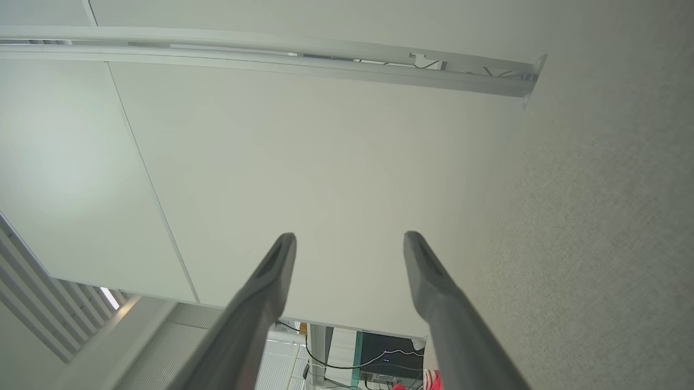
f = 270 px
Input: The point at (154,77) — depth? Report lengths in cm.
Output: 66.3 centimeters.
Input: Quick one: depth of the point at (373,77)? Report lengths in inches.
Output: 23.3 inches.
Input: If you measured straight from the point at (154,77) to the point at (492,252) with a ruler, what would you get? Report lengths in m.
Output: 0.836 meters.
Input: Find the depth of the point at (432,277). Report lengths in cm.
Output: 8.0 centimeters.
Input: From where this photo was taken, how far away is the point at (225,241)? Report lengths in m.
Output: 0.924 meters.
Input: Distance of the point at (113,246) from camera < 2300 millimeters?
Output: Yes.
